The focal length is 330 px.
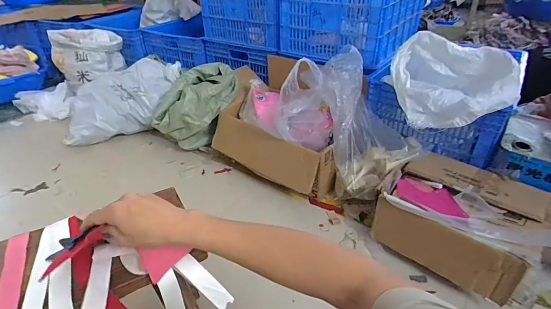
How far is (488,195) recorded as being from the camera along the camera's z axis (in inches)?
39.88

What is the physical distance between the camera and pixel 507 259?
82.4 cm

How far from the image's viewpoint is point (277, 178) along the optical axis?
1.270 meters

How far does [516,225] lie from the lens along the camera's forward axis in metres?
0.915

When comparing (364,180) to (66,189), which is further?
(66,189)

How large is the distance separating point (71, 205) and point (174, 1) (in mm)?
1410

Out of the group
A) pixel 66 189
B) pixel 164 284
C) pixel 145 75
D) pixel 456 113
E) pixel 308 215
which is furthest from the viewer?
pixel 145 75

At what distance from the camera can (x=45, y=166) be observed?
58.94 inches

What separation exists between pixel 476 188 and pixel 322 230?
521mm

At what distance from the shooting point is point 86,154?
157.2 centimetres

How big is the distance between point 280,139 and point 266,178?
199mm

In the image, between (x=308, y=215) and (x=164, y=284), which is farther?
(x=308, y=215)

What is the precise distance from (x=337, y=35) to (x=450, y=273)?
3.052ft

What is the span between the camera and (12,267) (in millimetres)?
497

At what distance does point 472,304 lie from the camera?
3.051 ft

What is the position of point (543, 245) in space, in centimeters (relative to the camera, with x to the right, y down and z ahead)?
(70.6, 23.9, 86.4)

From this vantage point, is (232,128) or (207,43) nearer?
(232,128)

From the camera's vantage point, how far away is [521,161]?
1.047 metres

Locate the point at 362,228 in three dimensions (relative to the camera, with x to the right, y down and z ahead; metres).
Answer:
(0.297, 0.254, 1.126)

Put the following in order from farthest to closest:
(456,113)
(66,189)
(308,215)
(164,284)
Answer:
(66,189) → (308,215) → (456,113) → (164,284)

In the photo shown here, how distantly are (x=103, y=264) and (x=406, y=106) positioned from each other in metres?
0.913

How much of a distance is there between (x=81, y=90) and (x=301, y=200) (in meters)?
1.236

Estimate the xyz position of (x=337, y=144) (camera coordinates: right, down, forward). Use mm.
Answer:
(220, -36, 1171)
